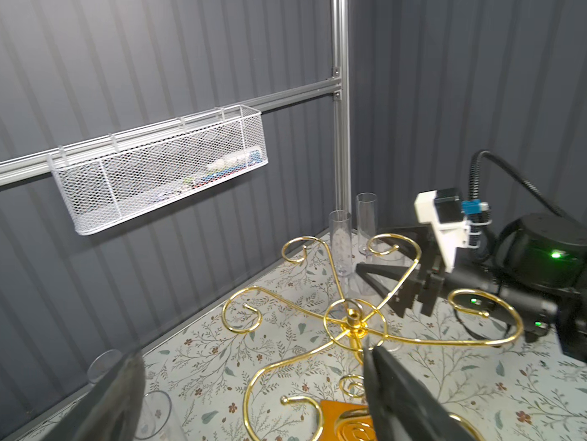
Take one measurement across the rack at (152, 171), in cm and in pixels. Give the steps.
Real size ~ 38.9 cm
Edge pixels: (62, 196), (261, 121)
Apparent size = sqrt((261 - 62)**2 + (196 - 121)**2) = 213 px
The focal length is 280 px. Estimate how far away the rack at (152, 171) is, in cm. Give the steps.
Distance = focal length * real size / apparent size = 280 * 38.9 / 213 = 51.1 cm
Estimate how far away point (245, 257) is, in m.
0.839
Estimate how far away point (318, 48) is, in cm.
80.0
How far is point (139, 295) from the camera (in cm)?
67.0
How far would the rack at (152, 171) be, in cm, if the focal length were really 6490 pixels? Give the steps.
Distance = focal length * real size / apparent size = 6490 * 38.9 / 213 = 1185.3 cm
